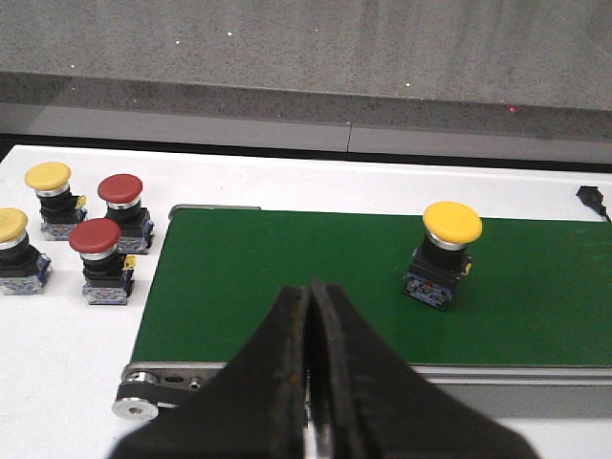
the spot at pixel x=210, y=334 z-depth (centimeters) = 31.9
distance from camera to the spot at pixel x=363, y=374 (centimeters) = 7.6
the spot at pixel x=394, y=124 distance to camera (centimeters) = 57.1
camera depth of the spot at pixel x=387, y=335 (centimeters) = 33.0
the spot at pixel x=169, y=348 z-depth (centimeters) = 30.8
nearer the camera, the spot at pixel x=490, y=195 or the spot at pixel x=10, y=352 = spot at pixel x=10, y=352
distance the spot at pixel x=363, y=374 to the spot at pixel x=490, y=195 (centimeters) = 53.9
the spot at pixel x=10, y=352 distance from the spot at pixel x=210, y=334 (centimeters) = 17.8
